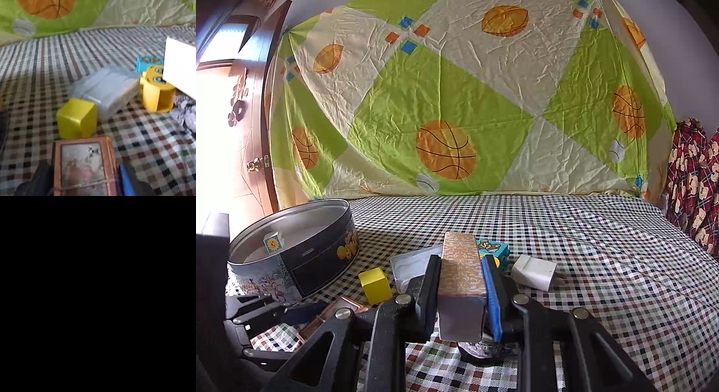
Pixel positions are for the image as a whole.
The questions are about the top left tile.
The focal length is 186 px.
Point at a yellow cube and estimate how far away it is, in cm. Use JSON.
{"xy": [75, 119], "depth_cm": 14.9}
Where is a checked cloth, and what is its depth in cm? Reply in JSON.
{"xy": [195, 173], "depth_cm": 12.9}
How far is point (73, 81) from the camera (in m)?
0.258
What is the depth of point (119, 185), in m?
0.104
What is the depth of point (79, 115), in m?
0.151
